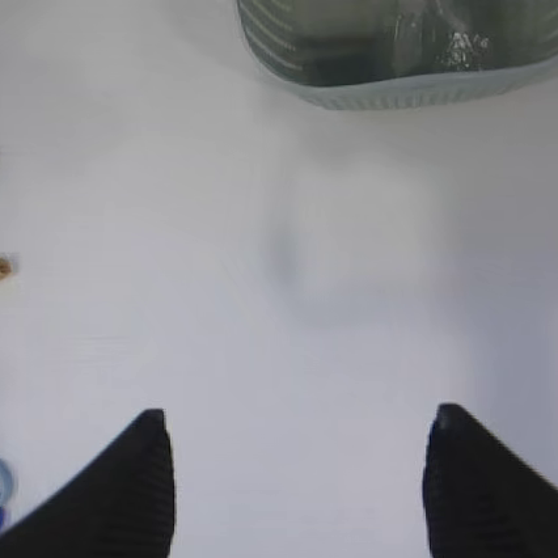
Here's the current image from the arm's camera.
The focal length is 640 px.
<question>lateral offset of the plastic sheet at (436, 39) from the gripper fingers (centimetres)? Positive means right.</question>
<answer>7.5</answer>
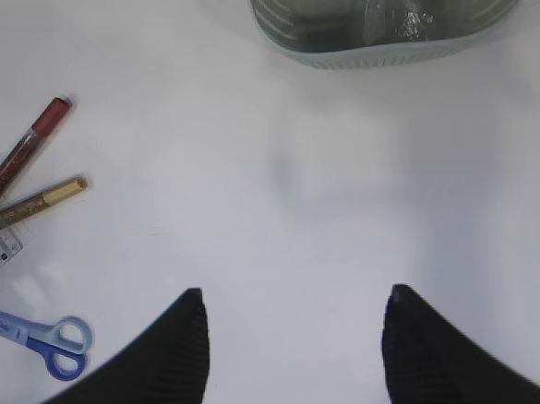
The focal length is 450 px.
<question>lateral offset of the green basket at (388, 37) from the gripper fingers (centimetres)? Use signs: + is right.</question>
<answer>7.3</answer>
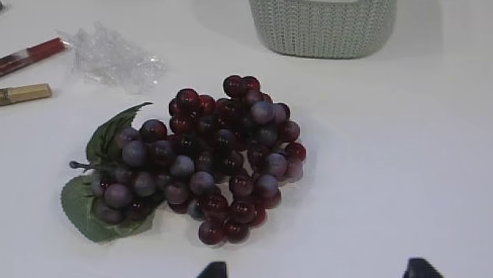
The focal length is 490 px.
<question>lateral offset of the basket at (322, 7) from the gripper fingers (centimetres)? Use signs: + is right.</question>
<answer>1.5</answer>
